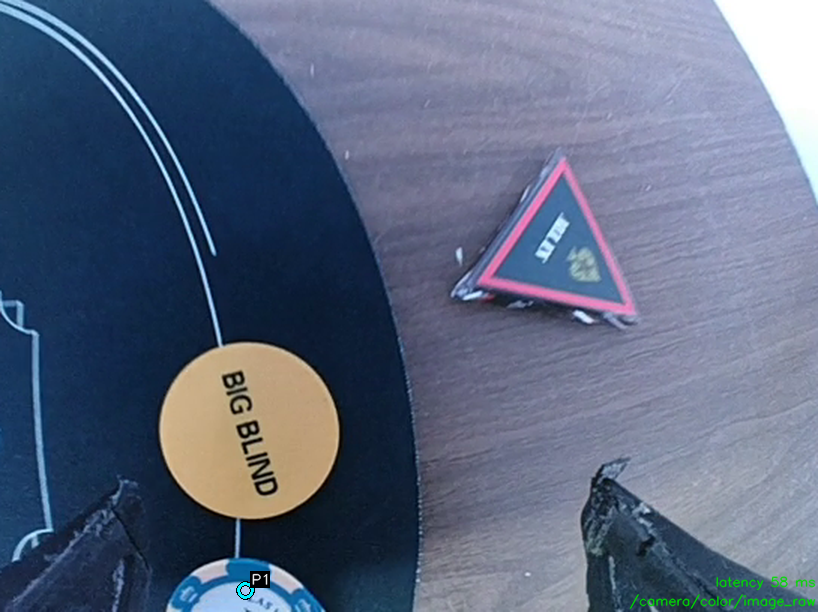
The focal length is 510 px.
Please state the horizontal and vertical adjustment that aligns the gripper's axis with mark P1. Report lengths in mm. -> left by 29 millimeters / down by 33 millimeters
